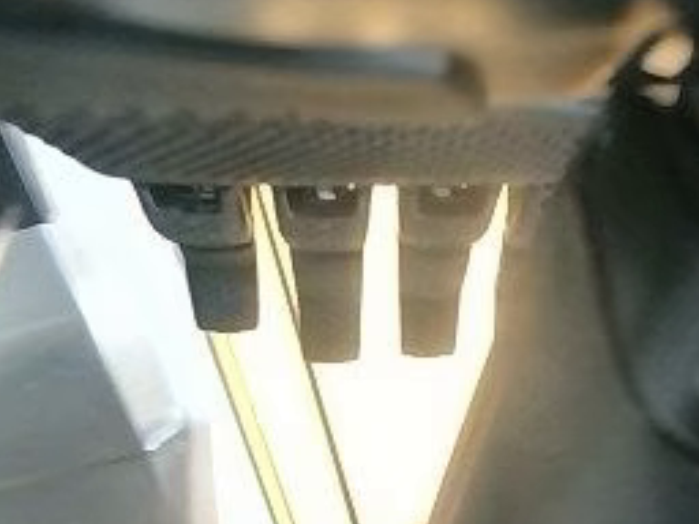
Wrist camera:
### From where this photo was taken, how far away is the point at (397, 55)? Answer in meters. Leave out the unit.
0.056

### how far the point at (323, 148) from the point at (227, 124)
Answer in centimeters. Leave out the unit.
0.9

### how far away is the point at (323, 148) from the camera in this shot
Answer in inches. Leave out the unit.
3.1

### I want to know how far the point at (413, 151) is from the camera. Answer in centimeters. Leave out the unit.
7.7

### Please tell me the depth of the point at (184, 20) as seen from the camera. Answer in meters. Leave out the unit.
0.054

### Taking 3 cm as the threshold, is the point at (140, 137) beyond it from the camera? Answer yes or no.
yes

